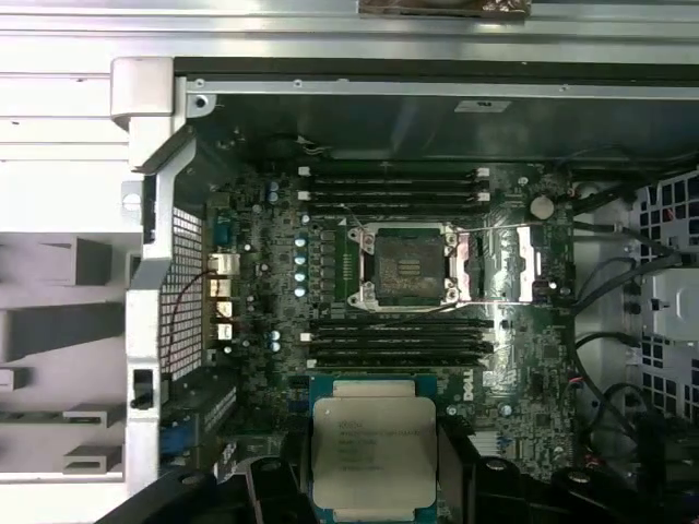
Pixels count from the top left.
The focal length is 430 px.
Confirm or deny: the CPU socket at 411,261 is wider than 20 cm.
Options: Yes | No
No
